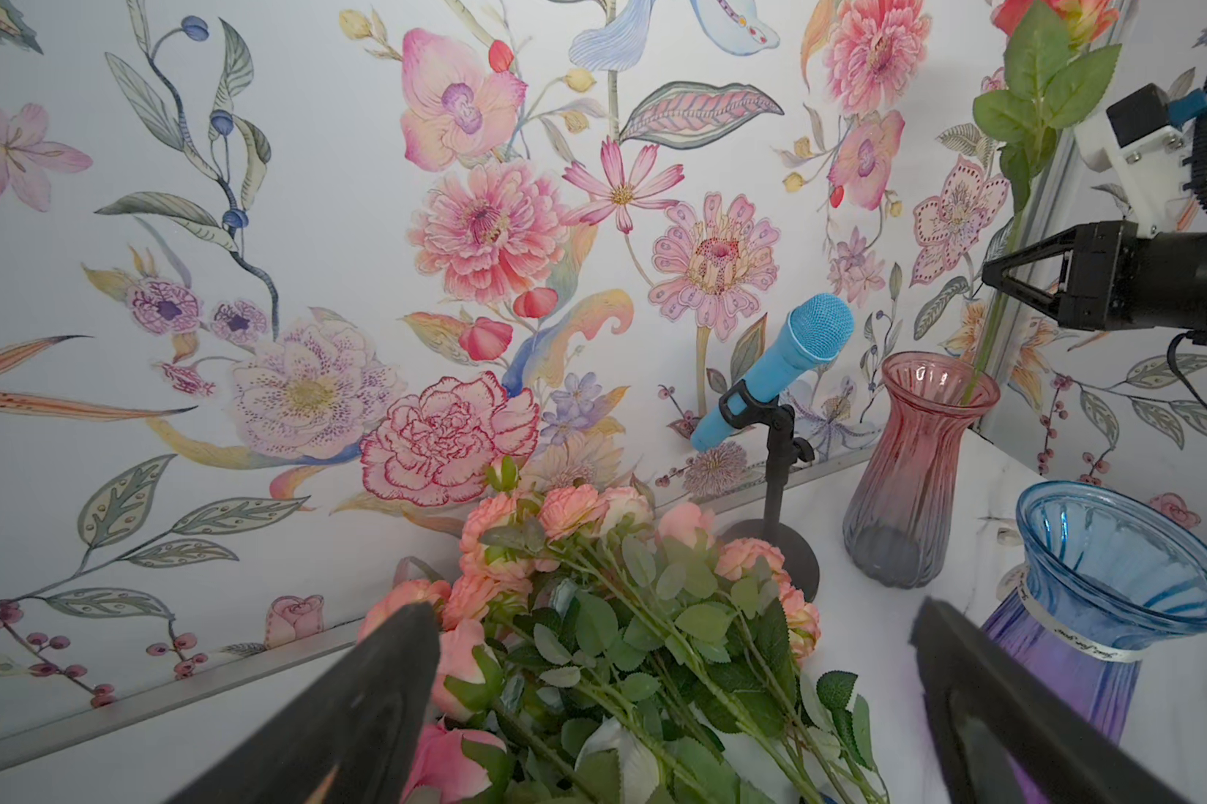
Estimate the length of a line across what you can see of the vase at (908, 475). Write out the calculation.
Actual size ≈ 22.5 cm
Endpoints: (874, 578), (948, 357)
Size in pixels = √((948 − 874)² + (578 − 357)²) = 233 px
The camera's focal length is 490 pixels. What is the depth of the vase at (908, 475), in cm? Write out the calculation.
Distance = focal length × actual size ÷ size in pixels = 490 × 22.5 ÷ 233 = 47.3 cm
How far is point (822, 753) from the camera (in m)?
0.341
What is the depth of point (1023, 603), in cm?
31.5
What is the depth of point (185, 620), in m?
0.427
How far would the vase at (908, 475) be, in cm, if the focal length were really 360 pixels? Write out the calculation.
Distance = focal length × actual size ÷ size in pixels = 360 × 22.5 ÷ 233 = 34.8 cm
